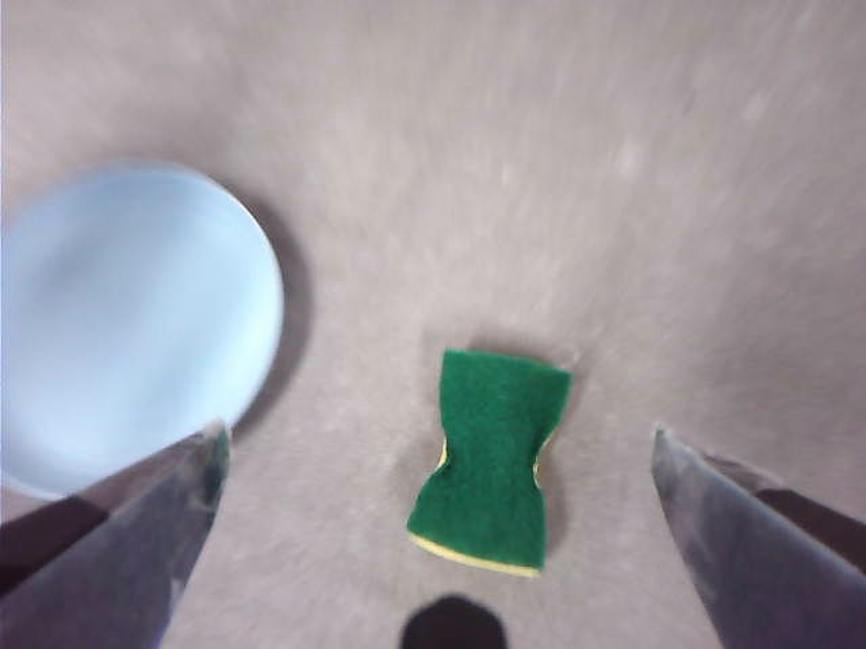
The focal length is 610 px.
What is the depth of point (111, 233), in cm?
38.3
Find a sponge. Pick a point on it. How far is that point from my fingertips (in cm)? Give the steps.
Where the fingertips would meet: at (443, 440), depth: about 13.4 cm
Sponge: at (479, 507), depth: about 28.4 cm
Ahead = object depth - fingertip depth = 28.4 - 13.4 = 15.0 cm
Right of the fingertips: about 1.7 cm
Down from the fingertips: about 6.0 cm
Distance = sqrt(ahead^2 + right^2 + down^2) = sqrt(15.0^2 + 1.7^2 + 6.0^2) = 16.2 cm
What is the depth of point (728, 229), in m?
0.359
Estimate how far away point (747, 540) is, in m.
0.099
